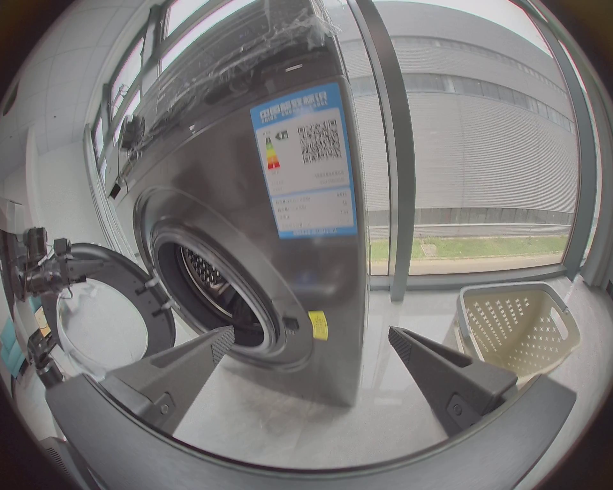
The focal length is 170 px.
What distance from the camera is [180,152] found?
13.4 centimetres

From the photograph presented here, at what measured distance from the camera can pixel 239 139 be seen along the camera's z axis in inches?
4.48

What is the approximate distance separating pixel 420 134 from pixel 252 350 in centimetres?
87.8

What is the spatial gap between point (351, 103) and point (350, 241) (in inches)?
3.91

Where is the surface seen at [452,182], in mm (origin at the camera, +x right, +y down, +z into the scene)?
(607, -257, 528)

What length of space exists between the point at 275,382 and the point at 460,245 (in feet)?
3.136

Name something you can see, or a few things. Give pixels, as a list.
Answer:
- window (484,128)
- pale floor (300,415)

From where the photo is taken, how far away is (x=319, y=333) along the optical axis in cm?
19.3

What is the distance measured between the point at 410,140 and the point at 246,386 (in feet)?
3.521

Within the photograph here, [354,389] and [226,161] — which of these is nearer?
[226,161]

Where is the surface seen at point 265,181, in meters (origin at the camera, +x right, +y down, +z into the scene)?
(-0.033, -0.050, 0.125)

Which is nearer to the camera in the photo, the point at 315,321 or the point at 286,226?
the point at 286,226

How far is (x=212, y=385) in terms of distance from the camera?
49.5 cm

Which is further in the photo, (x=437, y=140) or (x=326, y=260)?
(x=437, y=140)

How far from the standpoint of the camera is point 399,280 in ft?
2.277

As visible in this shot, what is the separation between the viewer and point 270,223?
142 millimetres

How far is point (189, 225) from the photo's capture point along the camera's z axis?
0.624ft

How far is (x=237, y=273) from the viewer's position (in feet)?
0.662
